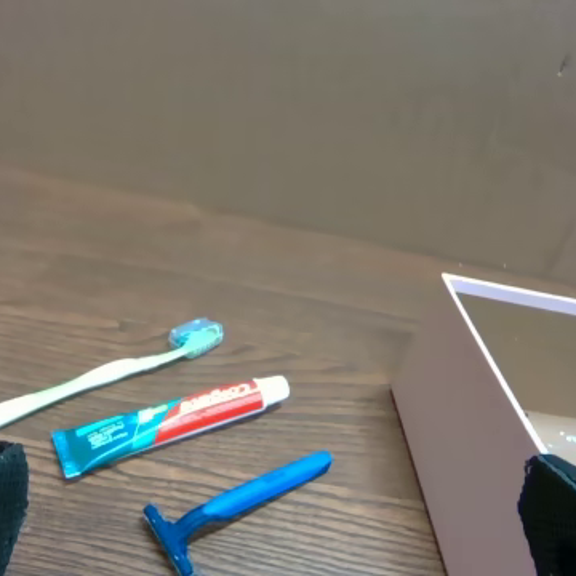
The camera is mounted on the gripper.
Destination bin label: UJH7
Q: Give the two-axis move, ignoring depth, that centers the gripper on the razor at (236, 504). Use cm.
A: left 1.8 cm; down 14.2 cm
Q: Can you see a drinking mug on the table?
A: No
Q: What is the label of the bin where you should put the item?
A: UJH7
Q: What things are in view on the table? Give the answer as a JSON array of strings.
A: ["toothbrush", "toothpaste tube", "razor", "open box"]
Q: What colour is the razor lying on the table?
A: Blue
